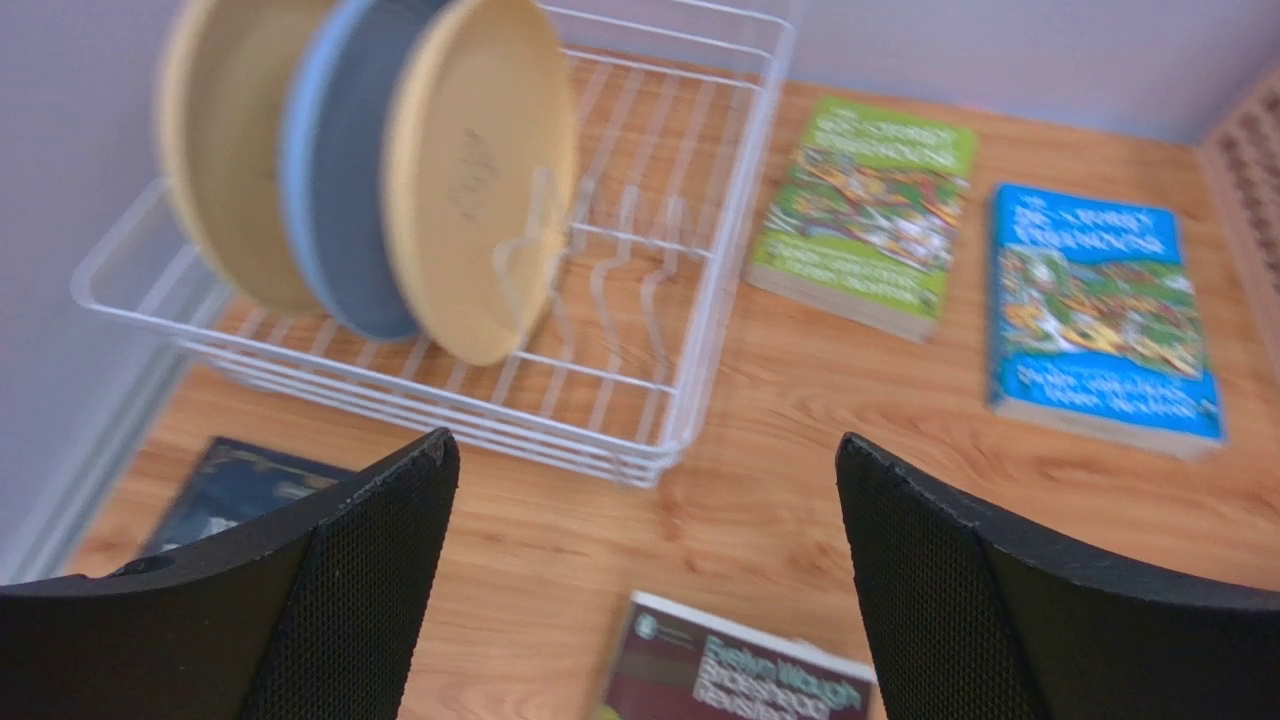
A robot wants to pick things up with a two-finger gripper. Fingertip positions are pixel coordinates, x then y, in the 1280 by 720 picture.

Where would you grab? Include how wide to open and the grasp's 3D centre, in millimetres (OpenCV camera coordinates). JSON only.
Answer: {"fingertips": [[664, 328], [736, 349]], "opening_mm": 51, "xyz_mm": [34, -18, 440]}

